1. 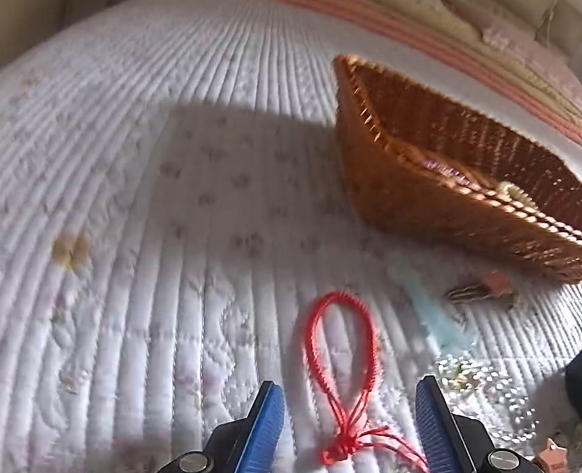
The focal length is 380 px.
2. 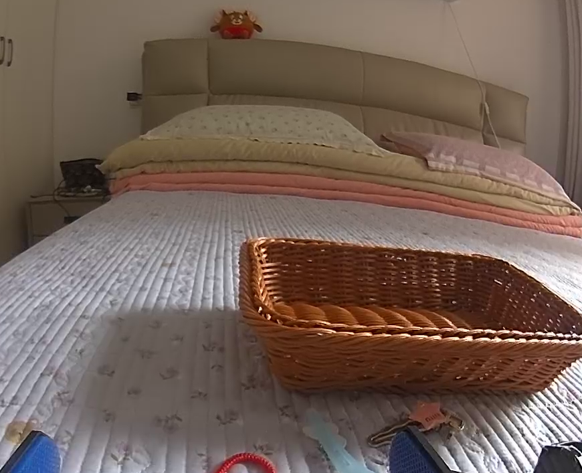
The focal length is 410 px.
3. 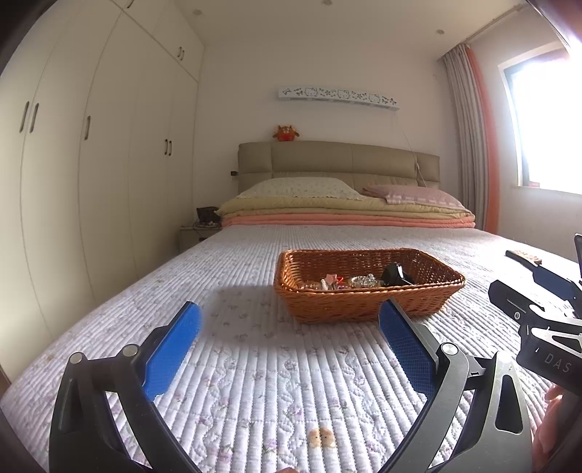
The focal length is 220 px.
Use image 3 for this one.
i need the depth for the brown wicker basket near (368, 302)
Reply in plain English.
That's 25.5 cm.
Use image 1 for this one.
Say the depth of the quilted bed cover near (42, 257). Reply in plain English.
The camera is 14.6 cm from the quilted bed cover near (42, 257).
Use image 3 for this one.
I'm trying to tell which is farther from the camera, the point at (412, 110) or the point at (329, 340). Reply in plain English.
The point at (412, 110), by depth.
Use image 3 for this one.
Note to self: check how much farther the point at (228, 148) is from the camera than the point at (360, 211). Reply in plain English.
I'd say 63.3 cm.
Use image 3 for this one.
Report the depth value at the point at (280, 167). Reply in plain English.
I'd say 174.6 cm.
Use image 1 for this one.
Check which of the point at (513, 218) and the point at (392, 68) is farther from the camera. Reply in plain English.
That's the point at (392, 68).
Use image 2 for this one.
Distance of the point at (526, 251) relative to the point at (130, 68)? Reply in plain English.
Straight line: 174.9 cm.
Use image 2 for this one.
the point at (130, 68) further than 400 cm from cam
no
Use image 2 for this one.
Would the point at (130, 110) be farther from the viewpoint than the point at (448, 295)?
yes
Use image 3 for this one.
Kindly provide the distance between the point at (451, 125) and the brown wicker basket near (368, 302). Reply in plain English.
My estimate is 260.9 cm.
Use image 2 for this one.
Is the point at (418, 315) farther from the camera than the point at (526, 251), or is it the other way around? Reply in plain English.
I think the point at (526, 251).
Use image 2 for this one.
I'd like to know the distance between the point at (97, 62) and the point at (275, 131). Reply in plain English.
approx 111.8 cm
